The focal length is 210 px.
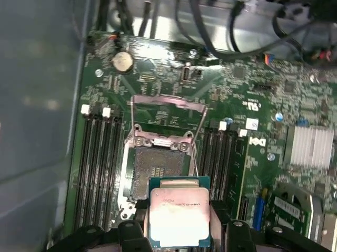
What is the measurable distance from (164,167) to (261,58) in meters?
0.16

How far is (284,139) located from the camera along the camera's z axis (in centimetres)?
22.9

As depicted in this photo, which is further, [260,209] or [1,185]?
[260,209]

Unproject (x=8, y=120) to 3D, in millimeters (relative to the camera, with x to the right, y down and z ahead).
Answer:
(-96, -5, 124)

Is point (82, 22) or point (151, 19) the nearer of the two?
point (82, 22)

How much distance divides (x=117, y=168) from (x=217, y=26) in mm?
194

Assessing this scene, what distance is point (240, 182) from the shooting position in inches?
7.74

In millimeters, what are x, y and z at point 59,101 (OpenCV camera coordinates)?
(-96, -24, 183)

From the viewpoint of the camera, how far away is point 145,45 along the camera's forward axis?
0.721 feet

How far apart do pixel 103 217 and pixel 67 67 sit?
15.5cm

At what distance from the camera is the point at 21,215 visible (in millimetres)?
152

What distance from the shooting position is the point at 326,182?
0.762 ft

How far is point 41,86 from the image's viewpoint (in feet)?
0.50

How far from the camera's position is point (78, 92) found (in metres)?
0.21

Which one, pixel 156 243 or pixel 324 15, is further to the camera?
pixel 324 15

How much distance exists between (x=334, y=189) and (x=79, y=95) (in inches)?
11.87

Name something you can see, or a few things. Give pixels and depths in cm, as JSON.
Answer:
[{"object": "cpu", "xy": [179, 210], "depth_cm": 14.1}, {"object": "heatsink", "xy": [310, 148], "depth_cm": 22.1}, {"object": "socket", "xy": [158, 168], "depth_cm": 22.0}, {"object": "motherboard", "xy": [158, 89], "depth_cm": 22.2}]

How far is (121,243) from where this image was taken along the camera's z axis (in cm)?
8.9
